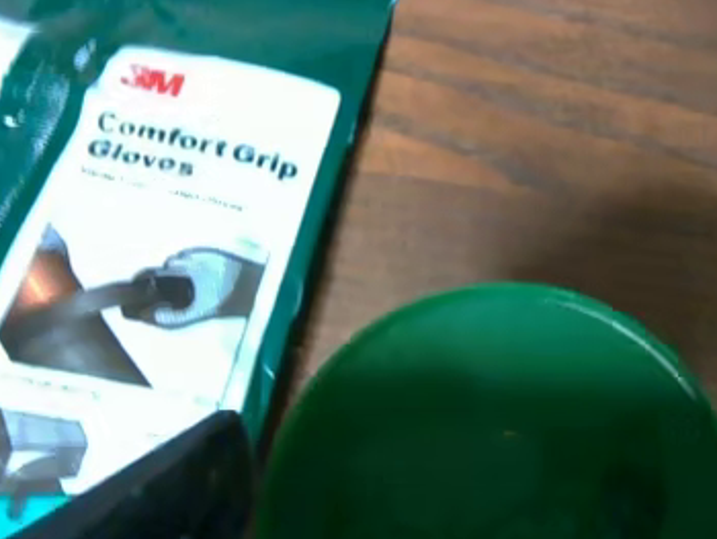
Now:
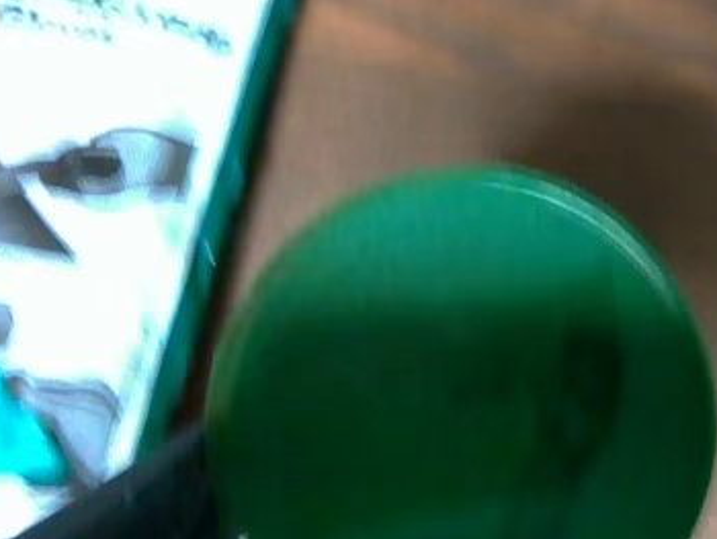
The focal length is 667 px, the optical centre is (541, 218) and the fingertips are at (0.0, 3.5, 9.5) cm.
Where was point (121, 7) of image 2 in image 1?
[199, 140]
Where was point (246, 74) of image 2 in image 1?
[310, 199]
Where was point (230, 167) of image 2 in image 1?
[292, 286]
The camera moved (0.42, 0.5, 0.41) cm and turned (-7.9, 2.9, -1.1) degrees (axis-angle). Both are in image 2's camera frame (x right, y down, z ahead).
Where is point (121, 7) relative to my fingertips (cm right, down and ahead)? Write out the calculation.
Match in image 1: (199, 140)
Lens distortion: small, but the point shifts too little to triangulate reliably
Estimated depth ≈ 15.7 cm
Right of the camera = (x - centre x) * depth / focal length = (121 - 541) * 15.7 / 667 = -9.9 cm
Down from the camera = (y - centre y) * depth / focal length = (7 - 218) * 15.7 / 667 = -5.0 cm
From the fingertips = (right, down, depth) - fingertips = (-9.9, -5.0, 15.7) - (0.0, 3.5, 9.5) = (-9.9, -8.5, 6.2) cm
Would closing now pinch that exact spot? no
